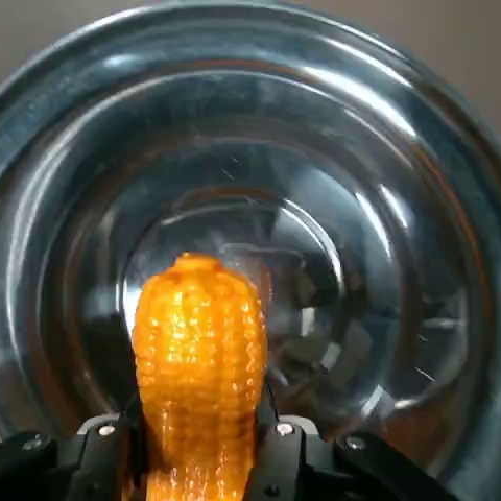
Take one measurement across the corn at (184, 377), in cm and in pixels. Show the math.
Physical size ~ 3.9 cm
Edges: (137, 377), (262, 377)
Size in the image = 262 - 137 = 125 px
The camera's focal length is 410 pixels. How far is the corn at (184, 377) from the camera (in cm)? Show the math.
Distance = focal length * physical size / size in the image = 410 * 3.9 / 125 = 12.8 cm
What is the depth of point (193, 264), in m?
0.149
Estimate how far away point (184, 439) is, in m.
0.120
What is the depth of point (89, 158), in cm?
22.2
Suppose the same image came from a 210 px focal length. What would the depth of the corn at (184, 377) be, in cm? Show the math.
Distance = focal length * physical size / size in the image = 210 * 3.9 / 125 = 6.6 cm
